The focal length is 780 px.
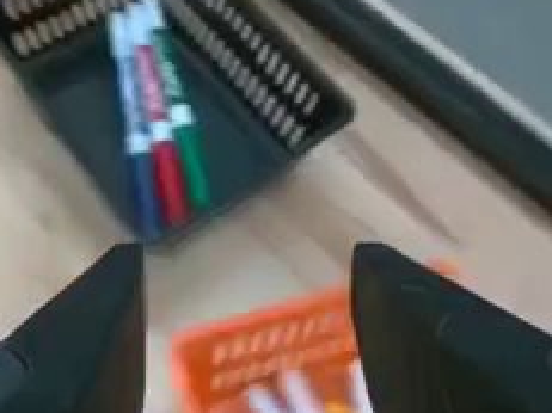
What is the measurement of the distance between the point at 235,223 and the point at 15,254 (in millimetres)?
102

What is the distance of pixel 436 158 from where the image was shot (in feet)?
1.30

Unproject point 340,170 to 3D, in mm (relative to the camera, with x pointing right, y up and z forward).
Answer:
(30, 18, 386)

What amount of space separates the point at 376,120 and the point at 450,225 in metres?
0.07

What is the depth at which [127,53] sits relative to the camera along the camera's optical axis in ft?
1.26

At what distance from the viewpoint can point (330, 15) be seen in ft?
1.33

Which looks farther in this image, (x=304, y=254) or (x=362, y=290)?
(x=304, y=254)

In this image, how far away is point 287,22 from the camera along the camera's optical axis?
16.71 inches

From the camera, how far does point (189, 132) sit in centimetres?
36.7

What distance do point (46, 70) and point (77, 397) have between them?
1.141 feet

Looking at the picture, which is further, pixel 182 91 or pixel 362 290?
pixel 182 91

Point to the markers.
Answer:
(154, 120)

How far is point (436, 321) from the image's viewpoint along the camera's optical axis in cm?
8.4

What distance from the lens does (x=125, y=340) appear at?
0.271ft

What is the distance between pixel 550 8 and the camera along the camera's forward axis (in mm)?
1639

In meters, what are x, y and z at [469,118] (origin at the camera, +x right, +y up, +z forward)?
(0.094, 0.044, 0.394)

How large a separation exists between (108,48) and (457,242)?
0.20m

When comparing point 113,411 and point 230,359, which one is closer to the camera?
point 113,411
